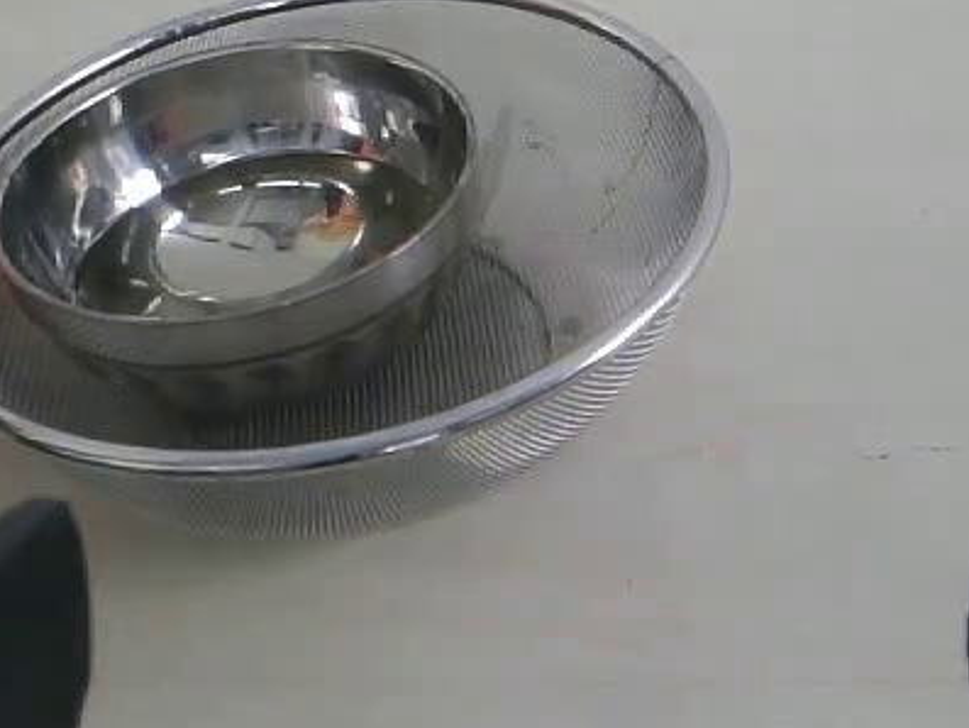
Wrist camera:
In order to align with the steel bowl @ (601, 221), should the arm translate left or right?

right

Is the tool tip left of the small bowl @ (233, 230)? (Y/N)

N

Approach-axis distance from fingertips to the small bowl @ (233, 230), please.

about 9.8 in

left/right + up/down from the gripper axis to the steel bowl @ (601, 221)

right 1.0 in and down 2.1 in

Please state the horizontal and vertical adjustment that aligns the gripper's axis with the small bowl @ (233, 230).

left 3.5 in and down 2.0 in

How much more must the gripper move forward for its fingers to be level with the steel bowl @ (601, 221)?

about 10.4 in

